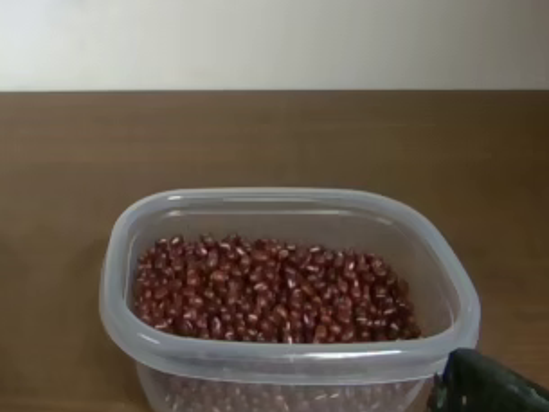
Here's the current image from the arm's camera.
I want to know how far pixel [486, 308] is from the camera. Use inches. about 14.8 in
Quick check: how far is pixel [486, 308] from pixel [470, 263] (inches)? about 1.6 in
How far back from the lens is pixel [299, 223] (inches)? about 12.9 in
